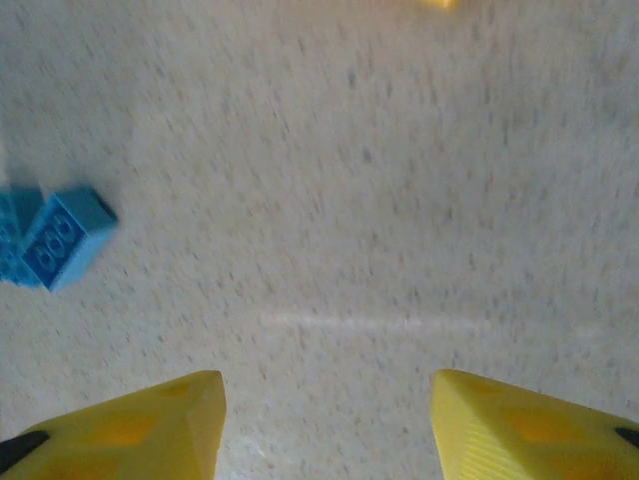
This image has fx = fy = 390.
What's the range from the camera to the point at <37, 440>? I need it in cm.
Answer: about 6.1 centimeters
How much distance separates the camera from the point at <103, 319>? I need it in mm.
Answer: about 270 millimeters
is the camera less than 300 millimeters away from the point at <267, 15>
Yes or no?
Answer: yes
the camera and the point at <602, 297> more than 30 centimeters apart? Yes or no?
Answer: no
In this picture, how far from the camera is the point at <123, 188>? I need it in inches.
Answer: about 8.8 inches
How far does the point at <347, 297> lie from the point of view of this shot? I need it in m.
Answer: about 0.193 meters
